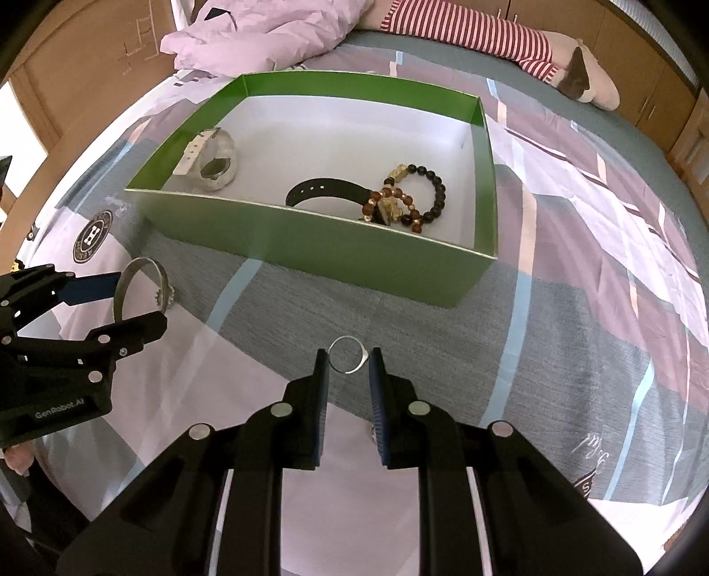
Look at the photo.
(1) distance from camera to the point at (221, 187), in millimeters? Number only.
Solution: 238
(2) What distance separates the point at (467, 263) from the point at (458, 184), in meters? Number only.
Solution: 0.143
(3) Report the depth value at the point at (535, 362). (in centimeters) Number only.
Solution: 16.7
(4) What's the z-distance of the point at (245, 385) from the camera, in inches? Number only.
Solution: 6.6
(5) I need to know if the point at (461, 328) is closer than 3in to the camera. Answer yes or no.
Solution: no
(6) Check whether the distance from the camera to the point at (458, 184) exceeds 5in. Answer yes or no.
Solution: yes
